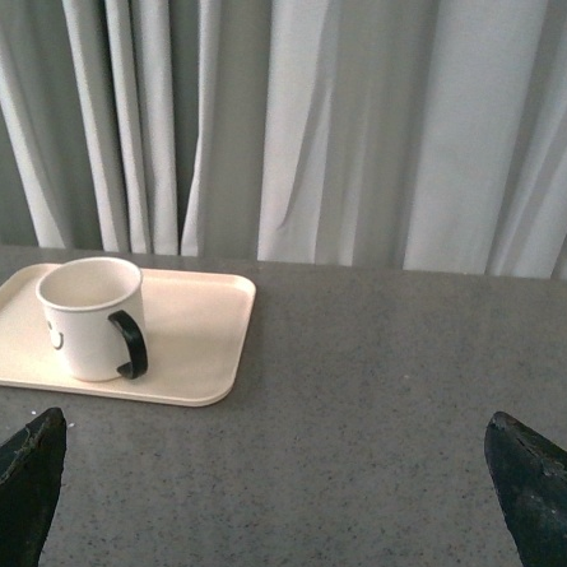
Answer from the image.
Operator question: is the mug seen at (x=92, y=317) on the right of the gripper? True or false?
False
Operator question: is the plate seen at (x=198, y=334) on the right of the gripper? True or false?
False
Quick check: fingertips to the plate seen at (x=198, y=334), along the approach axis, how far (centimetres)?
Looks like 37.8 centimetres.
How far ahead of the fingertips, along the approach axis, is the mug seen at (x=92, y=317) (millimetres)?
The mug seen at (x=92, y=317): 288 millimetres.
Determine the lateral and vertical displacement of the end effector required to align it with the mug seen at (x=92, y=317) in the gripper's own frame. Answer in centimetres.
It's 12.8 centimetres left and 14.7 centimetres down in the gripper's frame.
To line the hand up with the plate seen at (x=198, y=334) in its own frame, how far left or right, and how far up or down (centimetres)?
Go 4.8 centimetres left and 22.0 centimetres down.
